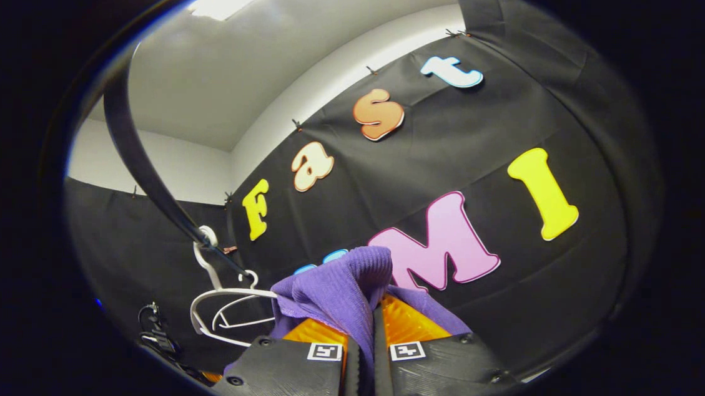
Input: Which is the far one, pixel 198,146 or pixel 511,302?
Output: pixel 198,146
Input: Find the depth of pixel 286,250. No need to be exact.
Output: 80cm
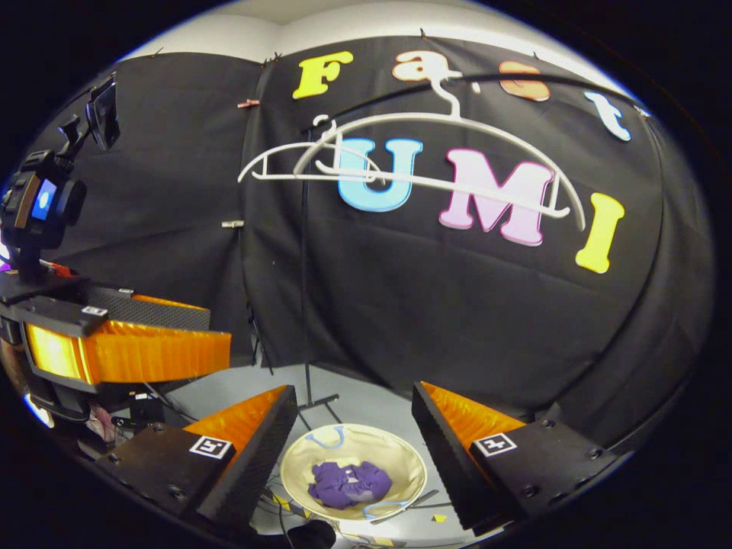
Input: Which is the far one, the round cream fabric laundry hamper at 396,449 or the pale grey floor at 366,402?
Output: the pale grey floor
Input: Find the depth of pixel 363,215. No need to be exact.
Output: 80cm
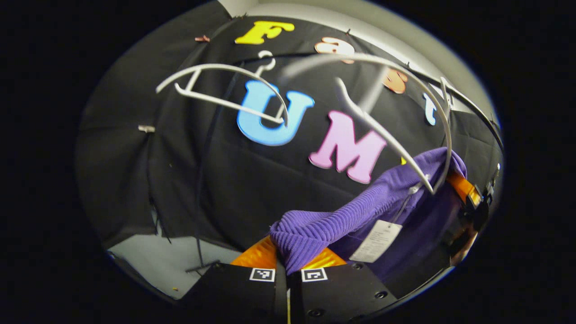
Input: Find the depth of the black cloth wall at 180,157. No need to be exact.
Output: 64cm
